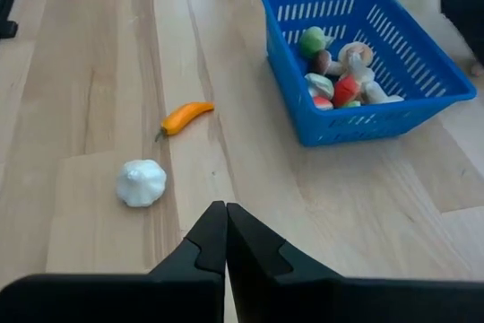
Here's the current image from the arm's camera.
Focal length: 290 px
Q: Trimming one side off the image so that the white garlic bulb stays in, which side goes, the right or left?
A: right
Q: If this photo were mirrored horizontally, on which side of the white garlic bulb would the gripper appear, right or left?
A: left
Q: Cropping slivers off the image's upper edge, which object is lost sooner, the orange pepper at (185, 115) or the white garlic bulb?
A: the orange pepper
